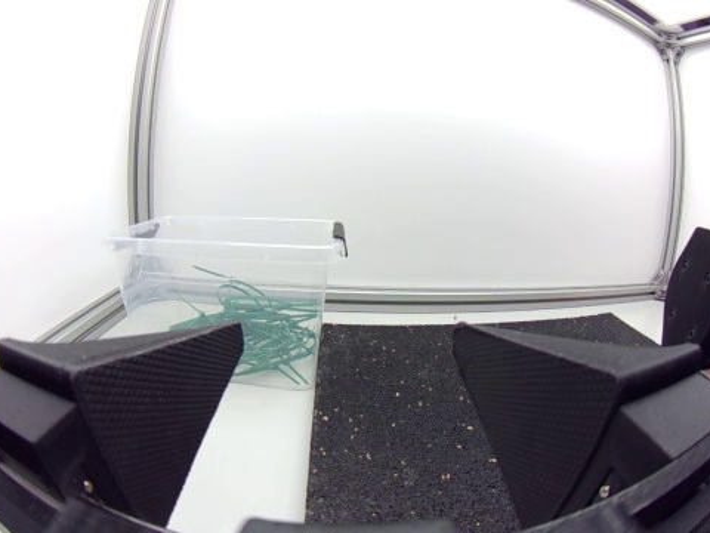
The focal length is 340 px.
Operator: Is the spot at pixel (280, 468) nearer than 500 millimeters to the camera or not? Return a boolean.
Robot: true
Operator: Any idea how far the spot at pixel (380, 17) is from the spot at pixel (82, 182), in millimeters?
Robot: approximately 596 millimeters
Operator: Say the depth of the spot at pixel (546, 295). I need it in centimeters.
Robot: approximately 63.7 centimeters
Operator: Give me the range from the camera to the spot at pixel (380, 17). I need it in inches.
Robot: approximately 19.6 inches
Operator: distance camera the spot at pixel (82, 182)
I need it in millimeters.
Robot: approximately 384 millimeters
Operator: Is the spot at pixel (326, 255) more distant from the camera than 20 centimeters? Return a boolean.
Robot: true
